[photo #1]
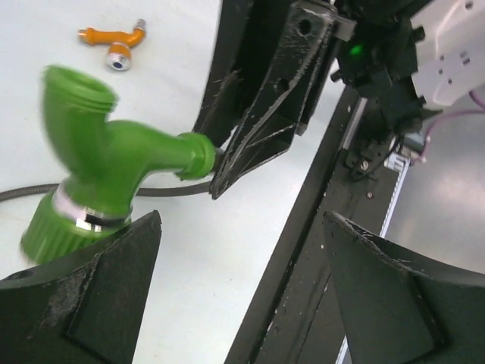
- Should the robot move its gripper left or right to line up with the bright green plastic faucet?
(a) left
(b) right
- (a) left
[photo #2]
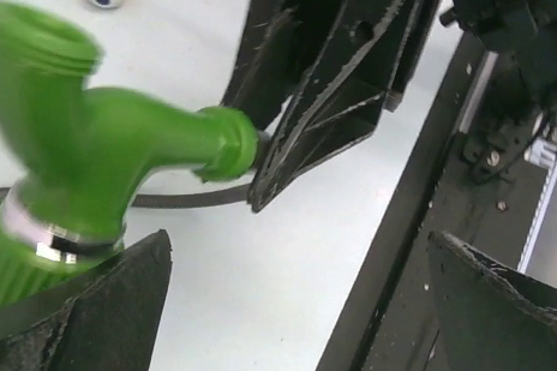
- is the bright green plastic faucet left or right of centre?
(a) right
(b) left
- (b) left
